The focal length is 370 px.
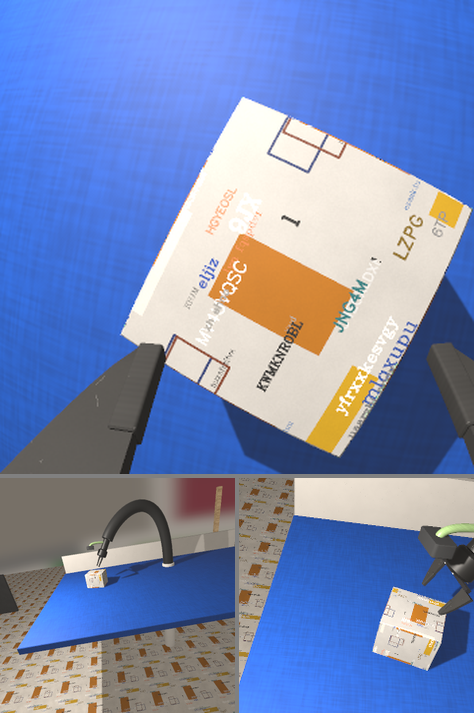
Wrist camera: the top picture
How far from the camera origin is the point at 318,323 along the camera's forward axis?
0.435ft

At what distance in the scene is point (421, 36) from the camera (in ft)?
0.72

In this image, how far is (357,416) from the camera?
12.6 cm

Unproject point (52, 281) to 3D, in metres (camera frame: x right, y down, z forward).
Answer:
(-0.144, 0.034, 0.263)

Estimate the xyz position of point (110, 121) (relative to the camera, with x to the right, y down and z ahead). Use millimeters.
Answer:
(-97, -87, 263)

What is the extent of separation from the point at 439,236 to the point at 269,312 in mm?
71

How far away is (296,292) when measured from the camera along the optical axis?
0.14 m

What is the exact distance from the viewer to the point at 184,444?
23.0 centimetres

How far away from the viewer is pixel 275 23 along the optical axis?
24.3 cm

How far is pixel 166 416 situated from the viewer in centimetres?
23.5

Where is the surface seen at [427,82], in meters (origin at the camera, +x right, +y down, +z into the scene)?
(0.129, -0.106, 0.216)

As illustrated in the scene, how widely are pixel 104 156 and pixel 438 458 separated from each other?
0.32m

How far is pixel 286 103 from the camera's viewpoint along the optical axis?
0.23 meters

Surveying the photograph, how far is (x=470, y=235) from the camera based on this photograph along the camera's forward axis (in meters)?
0.20

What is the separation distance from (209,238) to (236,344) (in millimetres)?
42
